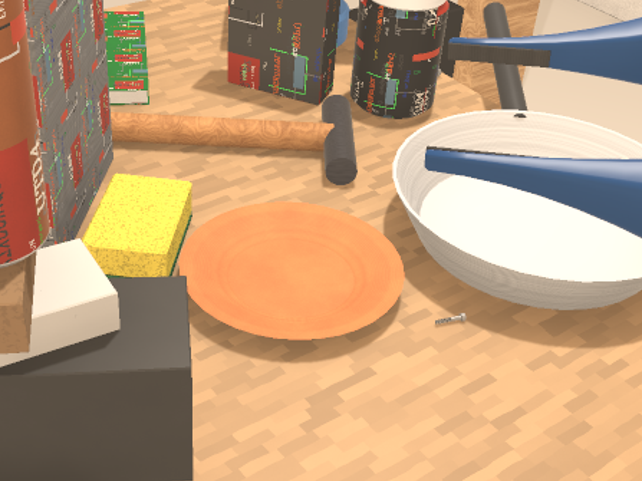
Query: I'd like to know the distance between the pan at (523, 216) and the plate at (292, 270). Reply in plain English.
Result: The Euclidean distance from the pan at (523, 216) to the plate at (292, 270) measures 206 mm.
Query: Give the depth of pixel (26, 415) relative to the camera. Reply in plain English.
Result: The range from the camera to pixel (26, 415) is 452 mm.
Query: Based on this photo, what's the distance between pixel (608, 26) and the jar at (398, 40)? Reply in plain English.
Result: The distance of pixel (608, 26) from the jar at (398, 40) is about 540 mm.
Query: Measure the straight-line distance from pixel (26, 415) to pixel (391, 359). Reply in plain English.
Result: As the crow flies, pixel (26, 415) to pixel (391, 359) is 269 mm.
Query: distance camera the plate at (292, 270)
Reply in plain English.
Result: The plate at (292, 270) sits 713 mm from the camera.
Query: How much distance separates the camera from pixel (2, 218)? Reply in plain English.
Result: In this image, the depth of pixel (2, 218) is roughly 398 mm.
